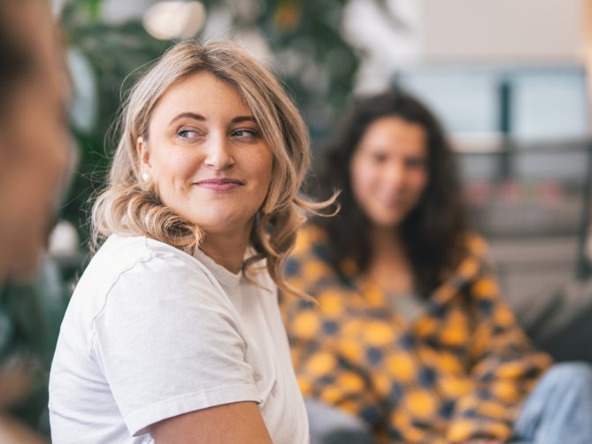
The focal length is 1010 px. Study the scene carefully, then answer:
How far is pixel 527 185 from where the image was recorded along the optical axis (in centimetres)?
275

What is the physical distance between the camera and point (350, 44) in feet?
13.4

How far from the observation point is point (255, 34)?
4110 mm

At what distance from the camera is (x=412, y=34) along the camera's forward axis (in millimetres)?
5214

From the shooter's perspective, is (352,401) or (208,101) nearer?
(208,101)

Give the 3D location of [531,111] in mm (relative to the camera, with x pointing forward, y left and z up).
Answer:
(3677, -865, 405)

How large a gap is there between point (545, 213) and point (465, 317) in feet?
2.73

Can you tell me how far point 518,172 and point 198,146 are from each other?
189 cm

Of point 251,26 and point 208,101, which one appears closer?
point 208,101

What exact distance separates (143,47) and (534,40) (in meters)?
3.65

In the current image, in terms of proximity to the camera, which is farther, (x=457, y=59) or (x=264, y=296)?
(x=457, y=59)

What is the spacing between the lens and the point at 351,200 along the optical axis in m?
2.15

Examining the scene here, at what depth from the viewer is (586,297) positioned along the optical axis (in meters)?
2.23

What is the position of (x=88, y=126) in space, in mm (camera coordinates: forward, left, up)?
(1873, 383, 176)

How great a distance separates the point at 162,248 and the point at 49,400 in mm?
190

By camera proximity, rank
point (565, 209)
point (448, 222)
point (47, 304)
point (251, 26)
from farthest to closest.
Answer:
point (251, 26) > point (565, 209) > point (448, 222) > point (47, 304)

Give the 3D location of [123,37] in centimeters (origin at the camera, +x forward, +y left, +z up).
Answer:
(206, 35, 38)

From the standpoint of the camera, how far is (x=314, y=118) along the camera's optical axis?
13.0ft

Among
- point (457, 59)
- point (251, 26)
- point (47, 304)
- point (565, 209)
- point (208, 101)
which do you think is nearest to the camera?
point (208, 101)

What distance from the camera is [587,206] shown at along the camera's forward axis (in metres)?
2.77

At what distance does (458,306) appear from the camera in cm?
207

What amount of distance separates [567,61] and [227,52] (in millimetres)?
4581

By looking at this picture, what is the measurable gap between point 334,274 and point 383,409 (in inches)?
11.5
